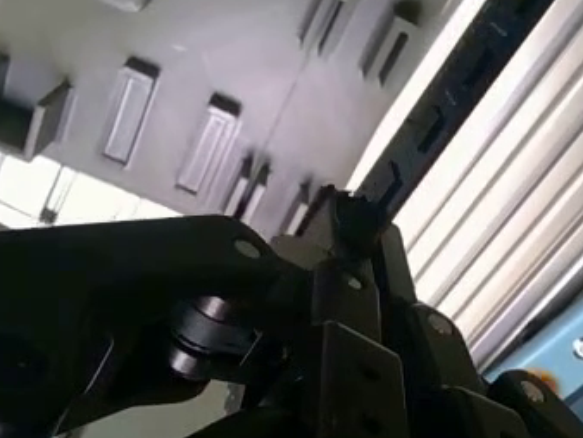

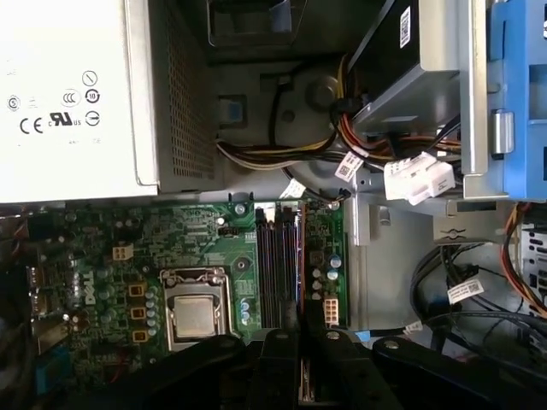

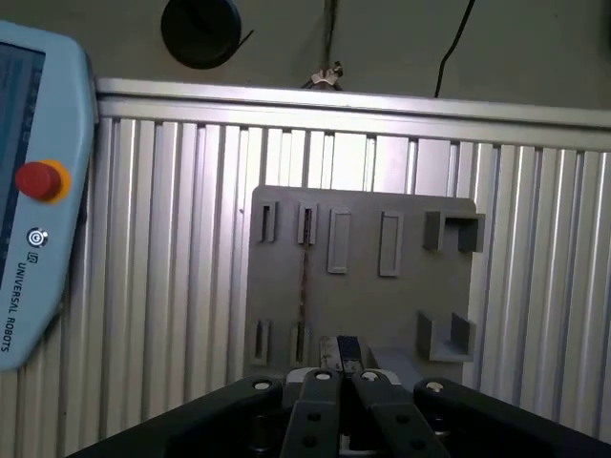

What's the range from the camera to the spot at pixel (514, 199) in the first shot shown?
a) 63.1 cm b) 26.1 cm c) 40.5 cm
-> c
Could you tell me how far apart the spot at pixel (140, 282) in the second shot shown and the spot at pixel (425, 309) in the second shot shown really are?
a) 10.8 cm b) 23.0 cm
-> b
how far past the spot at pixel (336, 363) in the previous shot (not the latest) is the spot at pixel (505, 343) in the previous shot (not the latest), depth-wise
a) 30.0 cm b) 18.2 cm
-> b
